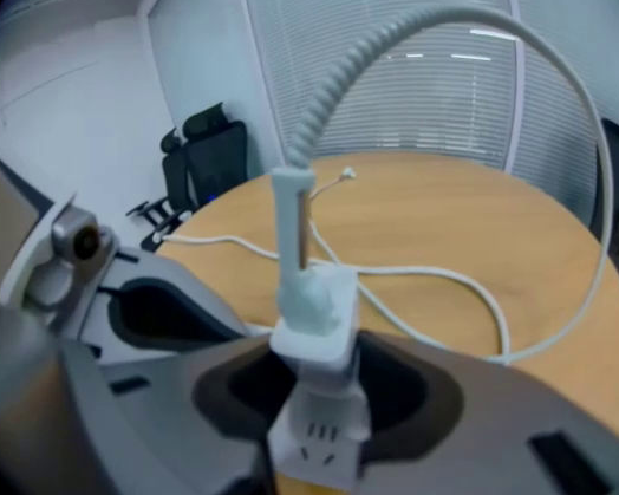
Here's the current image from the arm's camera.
**Tell me the distance between point 434,130 and the charger at 315,310.**
Approx. 0.776 m

**Tell me the distance between point 401,294 and point 167,169.**
Approx. 1.862 m

**Tell me the distance between point 466,312 and point 432,260.**
Approx. 0.071 m

